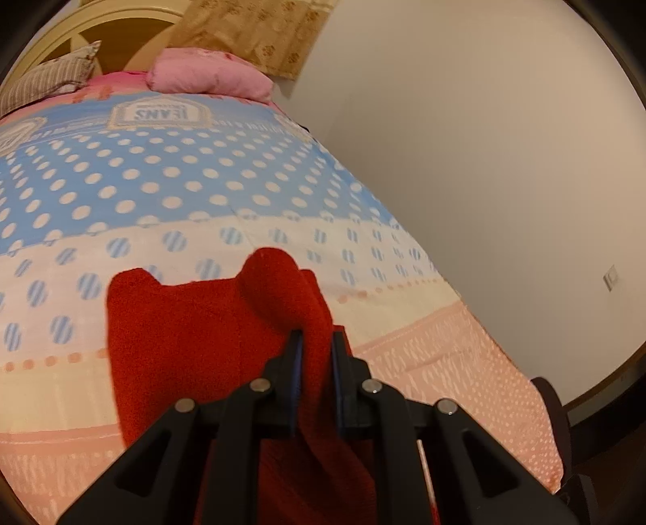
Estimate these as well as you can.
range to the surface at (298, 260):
330 mm
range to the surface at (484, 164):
863 mm
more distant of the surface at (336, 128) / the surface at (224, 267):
the surface at (336, 128)
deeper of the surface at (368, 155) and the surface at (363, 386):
the surface at (368, 155)
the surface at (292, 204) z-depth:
414 mm
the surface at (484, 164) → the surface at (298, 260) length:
1093 mm
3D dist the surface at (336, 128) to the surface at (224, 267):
1688 mm
